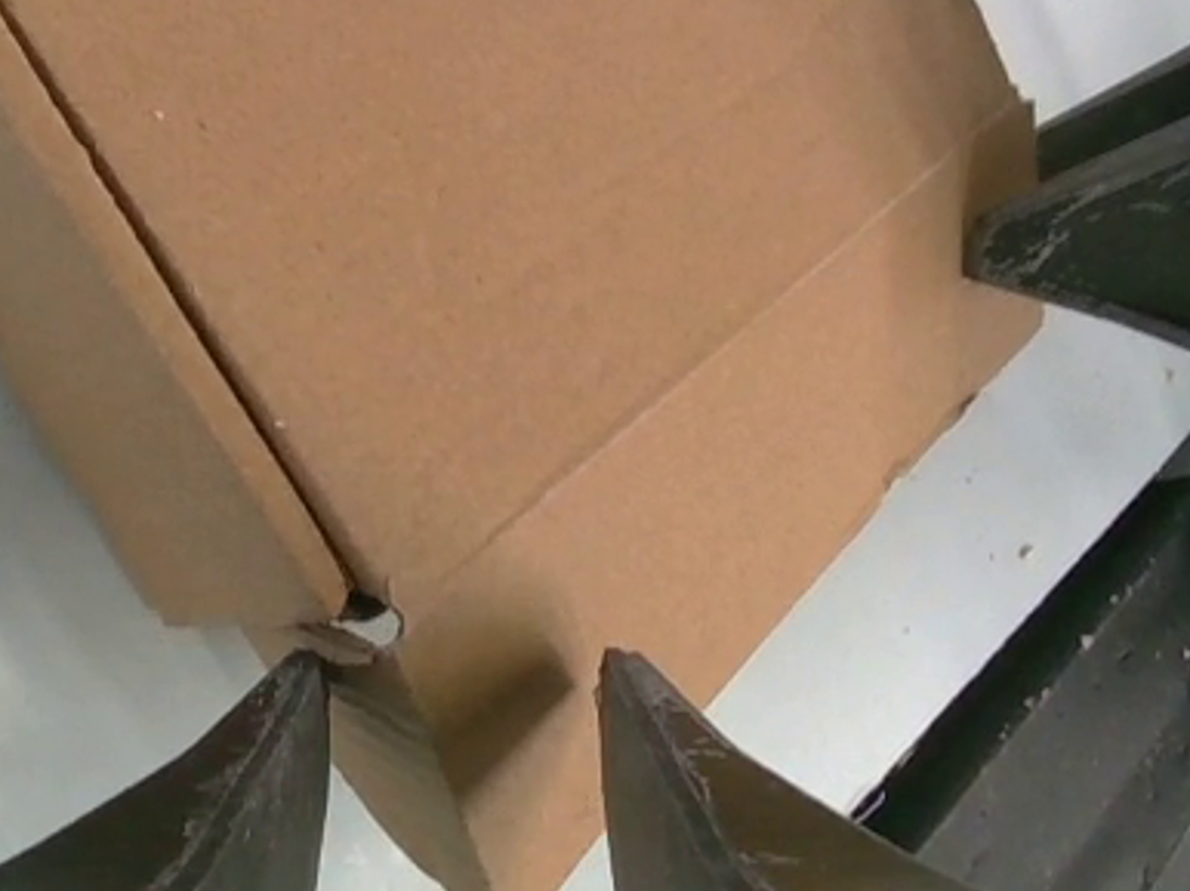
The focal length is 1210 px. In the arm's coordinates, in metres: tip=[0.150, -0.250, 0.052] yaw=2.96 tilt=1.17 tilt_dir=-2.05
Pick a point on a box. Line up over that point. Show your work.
Box: at (442, 168)
Spot straight below the gripper: (460, 643)
Error right in the picture ≈ -0.008 m
Error up in the picture ≈ 0.059 m
Picture right, in the arm's axes = (cos(yaw), sin(yaw)) = (cos(2.96), sin(2.96)) = (-0.984, 0.181)
Picture up, in the arm's axes = (-sin(yaw), cos(yaw)) = (-0.181, -0.984)
Move = error right · picture right + error up · picture up = -0.008 · (-0.984, 0.181) + 0.059 · (-0.181, -0.984) = (-0.003, -0.060) m
Target = tip + move = (0.150, -0.250) + (-0.003, -0.060) = (0.147, -0.310) m
Length of the move = √((-0.003)² + (-0.060)²) = 0.060 m
Lined up before the move (within 0.02 m)? 0.060 ≥ 0.02, so no
